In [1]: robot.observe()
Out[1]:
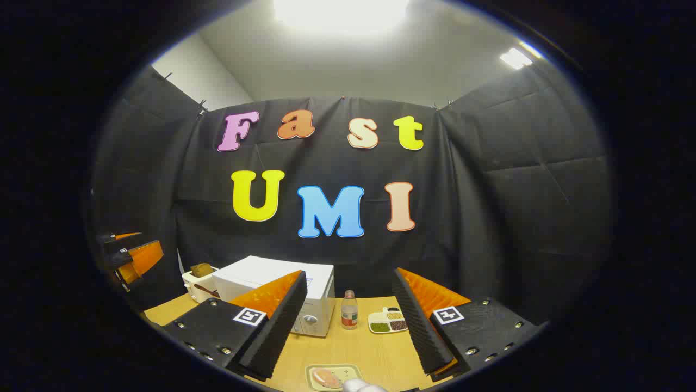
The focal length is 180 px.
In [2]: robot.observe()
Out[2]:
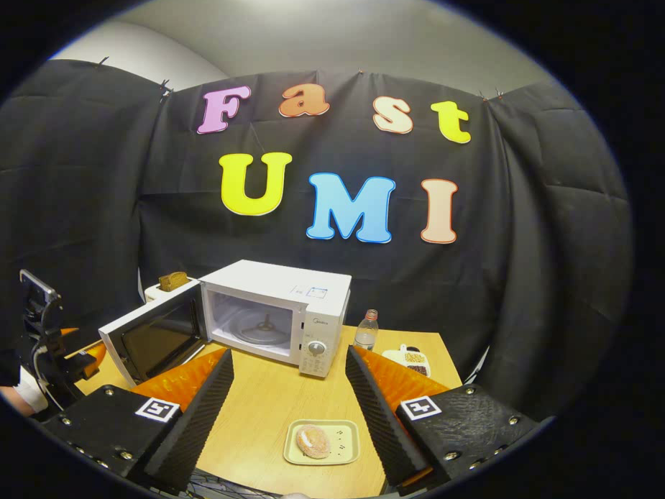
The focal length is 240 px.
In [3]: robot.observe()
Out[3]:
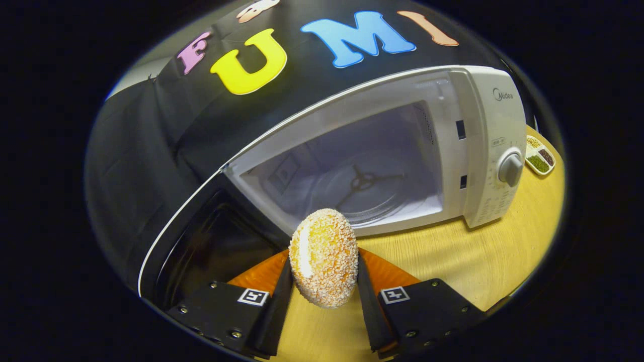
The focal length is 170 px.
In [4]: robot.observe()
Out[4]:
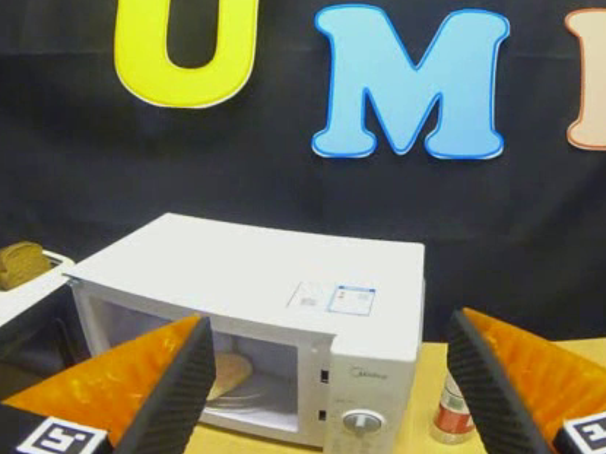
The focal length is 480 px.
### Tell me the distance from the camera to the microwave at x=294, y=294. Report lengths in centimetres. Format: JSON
{"result_cm": 51.2}

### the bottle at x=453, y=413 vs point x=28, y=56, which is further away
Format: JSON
{"result": "point x=28, y=56"}

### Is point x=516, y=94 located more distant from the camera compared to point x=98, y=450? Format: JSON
{"result": true}

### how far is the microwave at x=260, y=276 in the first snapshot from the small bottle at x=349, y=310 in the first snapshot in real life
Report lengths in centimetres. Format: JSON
{"result_cm": 33.1}

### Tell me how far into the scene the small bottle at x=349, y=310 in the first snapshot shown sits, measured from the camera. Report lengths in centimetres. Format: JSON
{"result_cm": 47.6}

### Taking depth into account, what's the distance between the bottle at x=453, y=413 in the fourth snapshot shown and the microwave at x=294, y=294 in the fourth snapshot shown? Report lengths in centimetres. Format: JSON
{"result_cm": 26.5}

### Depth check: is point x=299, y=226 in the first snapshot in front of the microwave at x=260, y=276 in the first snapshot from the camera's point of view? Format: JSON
{"result": false}

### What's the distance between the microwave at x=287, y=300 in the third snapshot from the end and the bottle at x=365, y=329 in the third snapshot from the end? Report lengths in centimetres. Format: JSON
{"result_cm": 22.4}

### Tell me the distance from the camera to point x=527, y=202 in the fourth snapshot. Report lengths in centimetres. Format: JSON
{"result_cm": 77.6}

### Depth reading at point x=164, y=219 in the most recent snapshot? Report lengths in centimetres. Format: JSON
{"result_cm": 70.7}

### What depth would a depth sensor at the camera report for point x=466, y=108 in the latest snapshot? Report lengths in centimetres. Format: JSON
{"result_cm": 73.8}

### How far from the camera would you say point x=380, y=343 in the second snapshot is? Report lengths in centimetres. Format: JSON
{"result_cm": 73.6}

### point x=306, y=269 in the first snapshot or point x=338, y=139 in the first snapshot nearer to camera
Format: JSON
{"result": "point x=306, y=269 in the first snapshot"}

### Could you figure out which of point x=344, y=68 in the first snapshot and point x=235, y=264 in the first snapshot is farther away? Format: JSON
{"result": "point x=344, y=68 in the first snapshot"}

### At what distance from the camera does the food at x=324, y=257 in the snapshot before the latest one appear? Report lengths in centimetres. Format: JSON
{"result_cm": 10.6}

